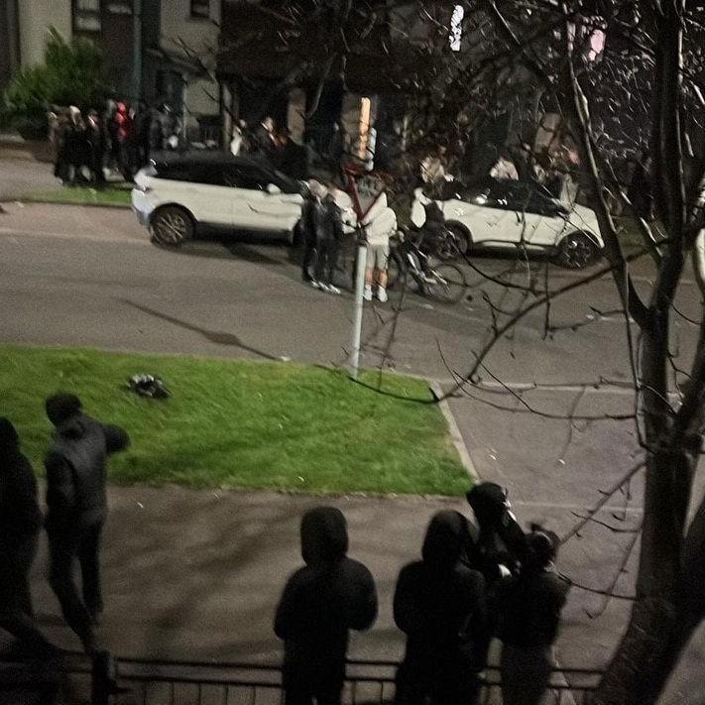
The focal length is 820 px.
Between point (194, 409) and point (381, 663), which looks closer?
point (381, 663)

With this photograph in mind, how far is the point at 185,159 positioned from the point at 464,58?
8762mm

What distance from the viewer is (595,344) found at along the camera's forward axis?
456 inches

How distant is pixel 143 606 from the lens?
5129 mm

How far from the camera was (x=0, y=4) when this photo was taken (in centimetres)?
2845

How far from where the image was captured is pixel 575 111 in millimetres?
3883

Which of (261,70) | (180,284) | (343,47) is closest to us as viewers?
(343,47)

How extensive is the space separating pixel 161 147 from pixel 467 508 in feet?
48.4

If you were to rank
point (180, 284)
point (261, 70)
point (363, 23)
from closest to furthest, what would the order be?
point (363, 23), point (180, 284), point (261, 70)

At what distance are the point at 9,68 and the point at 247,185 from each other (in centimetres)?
1882

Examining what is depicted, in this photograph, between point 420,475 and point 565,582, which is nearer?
point 565,582

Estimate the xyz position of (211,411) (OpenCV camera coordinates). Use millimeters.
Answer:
(-1377, 582, 8023)

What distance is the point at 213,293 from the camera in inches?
490

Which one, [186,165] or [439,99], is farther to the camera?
[186,165]

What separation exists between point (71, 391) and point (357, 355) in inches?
119

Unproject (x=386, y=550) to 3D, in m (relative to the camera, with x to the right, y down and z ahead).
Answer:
(0.25, 1.45, 5.98)

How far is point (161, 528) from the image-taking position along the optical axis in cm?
602

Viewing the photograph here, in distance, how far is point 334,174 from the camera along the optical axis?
5.91 meters

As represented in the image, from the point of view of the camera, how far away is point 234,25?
1989 cm

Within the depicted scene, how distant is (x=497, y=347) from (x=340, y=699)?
7.38 m

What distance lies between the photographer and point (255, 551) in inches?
229

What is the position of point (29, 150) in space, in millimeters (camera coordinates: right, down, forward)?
(-9416, -5892, 23891)

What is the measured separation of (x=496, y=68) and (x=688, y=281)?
1367 centimetres
